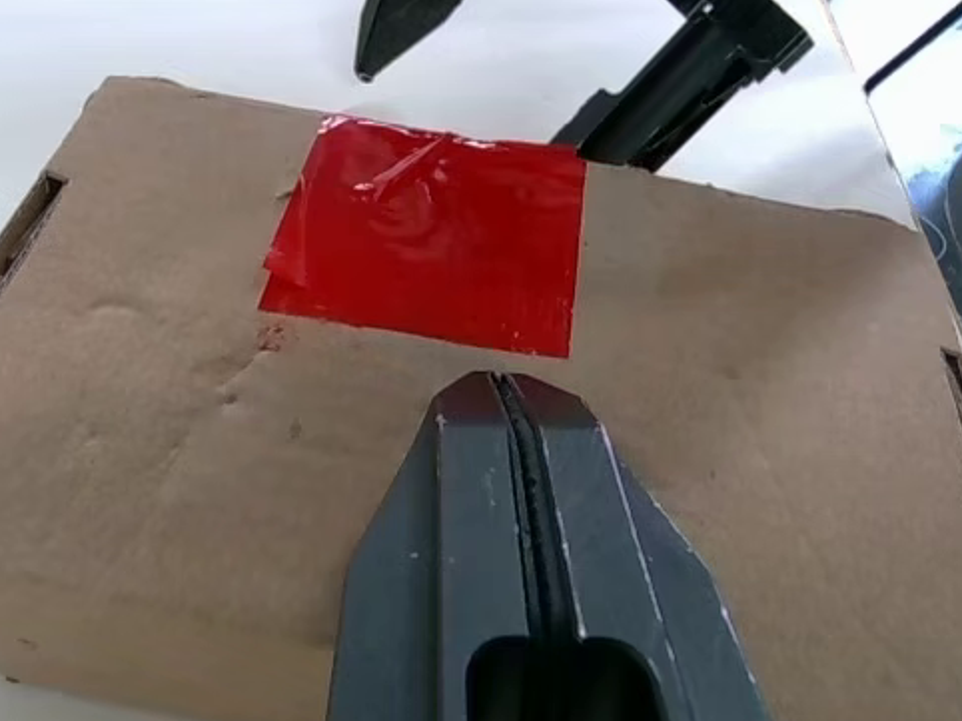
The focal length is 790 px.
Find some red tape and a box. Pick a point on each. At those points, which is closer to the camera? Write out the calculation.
Red tape: pixel (416, 232), depth ~ 11.8 cm
Box: pixel (118, 482), depth ~ 9.1 cm
Compare the depths: 9.1 < 11.8
Answer: box
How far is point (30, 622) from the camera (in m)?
0.097
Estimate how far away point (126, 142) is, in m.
0.124
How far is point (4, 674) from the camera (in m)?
0.125
